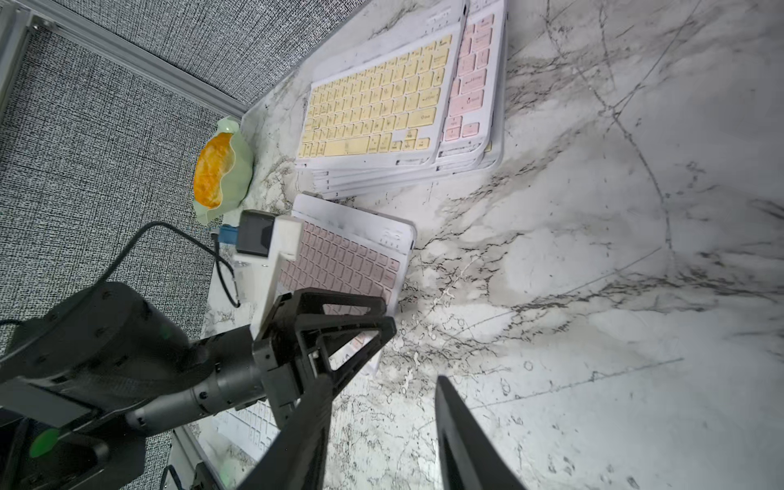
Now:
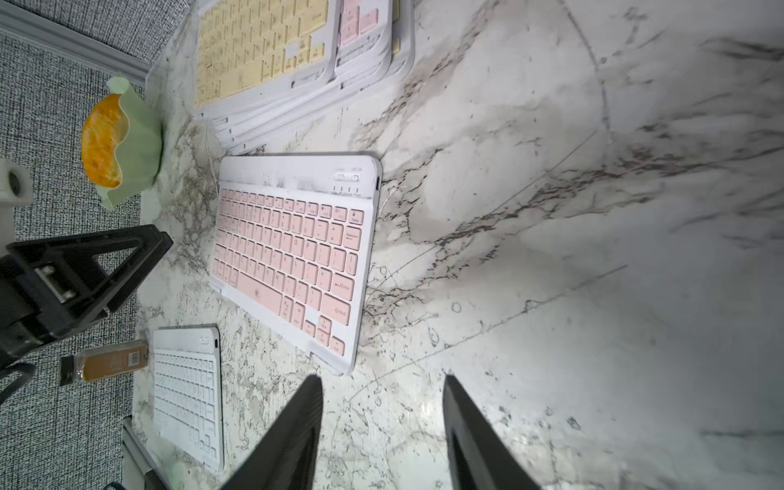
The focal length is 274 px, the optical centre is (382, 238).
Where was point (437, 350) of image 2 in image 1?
[507, 399]
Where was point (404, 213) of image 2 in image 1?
[484, 279]
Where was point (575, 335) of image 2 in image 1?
[637, 408]
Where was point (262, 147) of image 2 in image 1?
[352, 198]
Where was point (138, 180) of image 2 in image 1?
[230, 203]
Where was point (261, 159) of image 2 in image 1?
[352, 210]
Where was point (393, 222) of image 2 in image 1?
[473, 284]
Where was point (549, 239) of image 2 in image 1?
[616, 324]
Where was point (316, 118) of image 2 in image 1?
[407, 185]
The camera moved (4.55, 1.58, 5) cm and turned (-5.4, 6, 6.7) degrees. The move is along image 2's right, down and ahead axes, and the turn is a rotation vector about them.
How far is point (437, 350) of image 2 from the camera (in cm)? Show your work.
Match in image 1: (507, 399)
Lens distortion: small, but non-square pixels can throw off triangulation
Depth ≈ 15.8 cm
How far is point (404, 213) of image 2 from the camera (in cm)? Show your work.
Match in image 1: (484, 279)
Lens distortion: small
Corrected for the turn = (484, 279) rotated by (5.4, -6, -6.7) degrees = (454, 242)
Disparity in x = 454 - 404 = 50 px
Pixels from centre = 454 - 382 = 72 px
Depth = (focal length × move right - pixels from centre × move ahead) / disparity = (274 × 4.55 - 72 × 5) / 50 = (1246.7 - 360) / 50 = 886.7 / 50 = 17.7 cm
